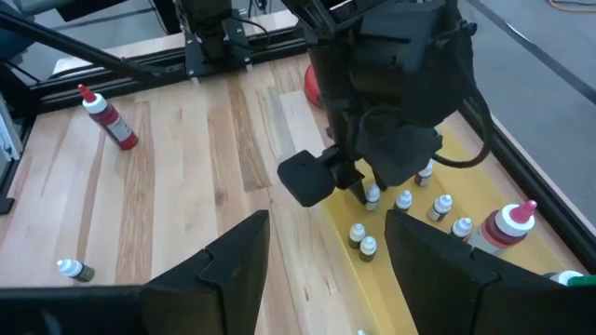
I want the one farther from the camera, the larger red bottle located at 110,118 or pixel 235,314. Tell me briefly.

The larger red bottle located at 110,118, I'd say.

Give the depth of pixel 23,106 relative to the camera. No need to be exact. Tell me briefly.

Depth: 0.55 metres.

How do pixel 146,159 and pixel 570,165 compare, which is closer to the camera? Tell me briefly.

Should be pixel 146,159.

I want the one farther from the camera, pixel 407,61 or pixel 129,98. Tell me briefly.

pixel 129,98

Straight-line distance, the larger red bottle located at 110,118 to pixel 146,159? No need to be exact. Tell me briefly.

Best guess: 0.08 metres.

